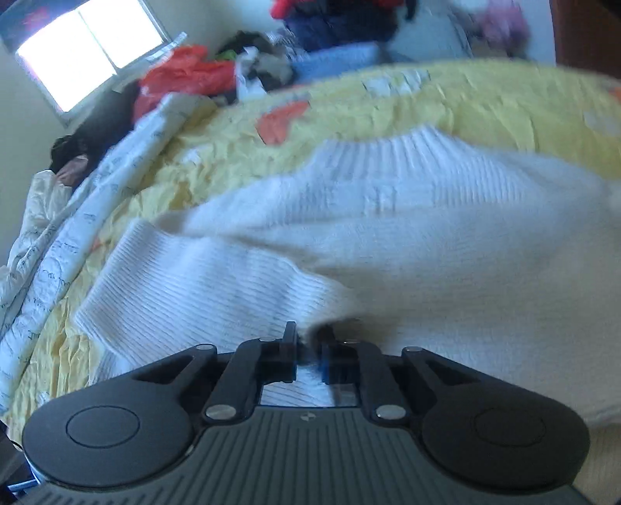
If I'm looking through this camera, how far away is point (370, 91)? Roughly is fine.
Approximately 14 in.

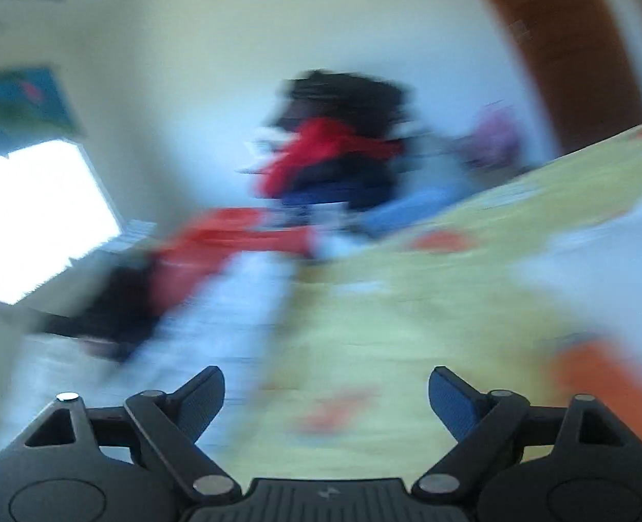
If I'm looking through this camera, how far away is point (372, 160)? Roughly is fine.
Approximately 67 in.

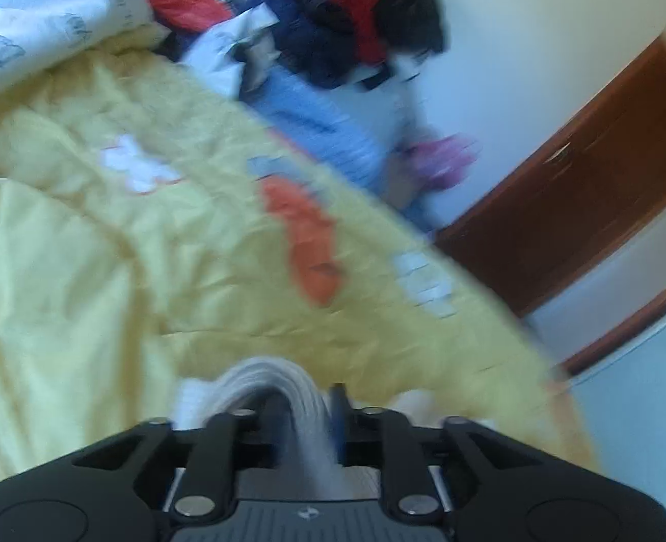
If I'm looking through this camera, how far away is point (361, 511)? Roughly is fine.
Approximately 2 in.

